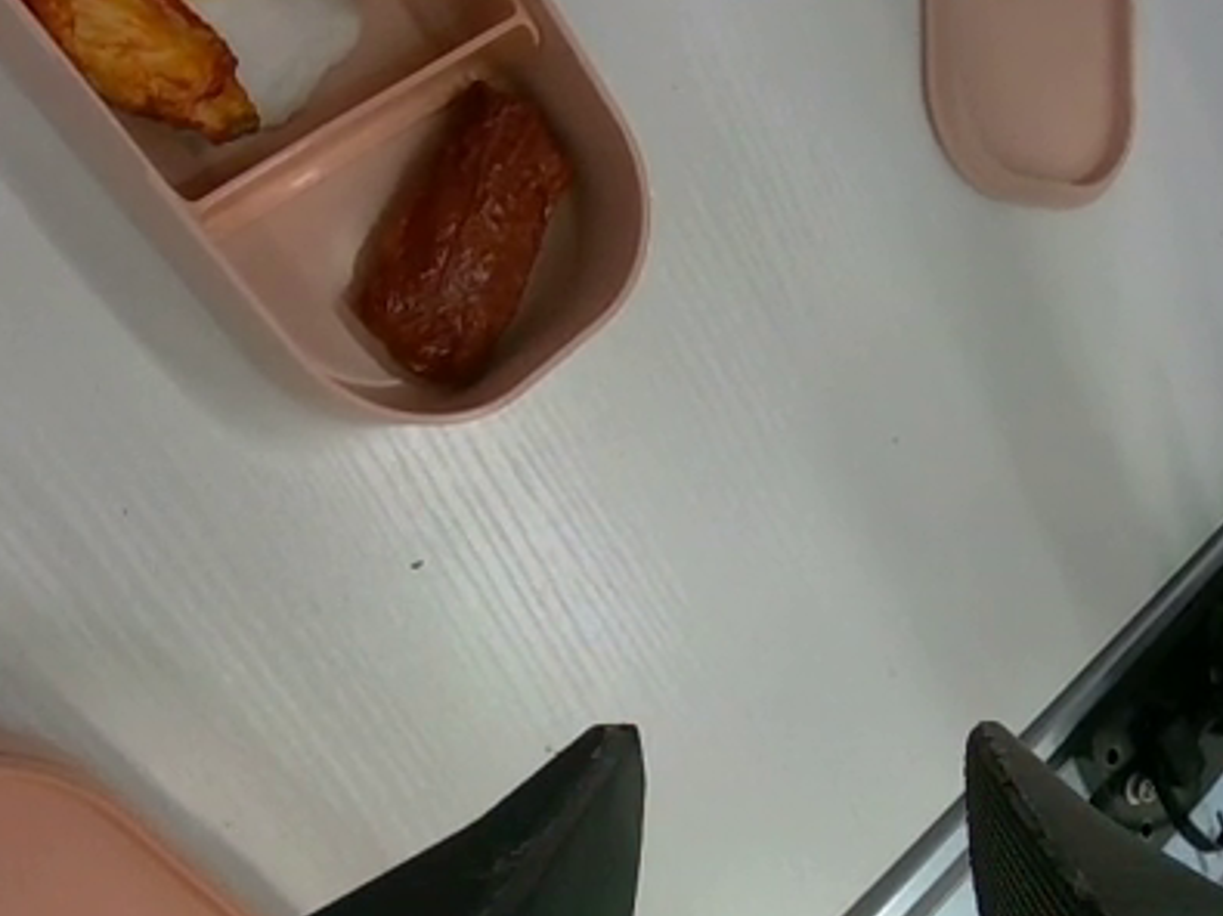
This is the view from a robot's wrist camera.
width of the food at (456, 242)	3.6 cm.
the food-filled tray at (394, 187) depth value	30.1 cm.
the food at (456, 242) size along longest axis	7.2 cm.
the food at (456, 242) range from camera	29.7 cm.
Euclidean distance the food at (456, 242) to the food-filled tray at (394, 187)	2.3 cm.
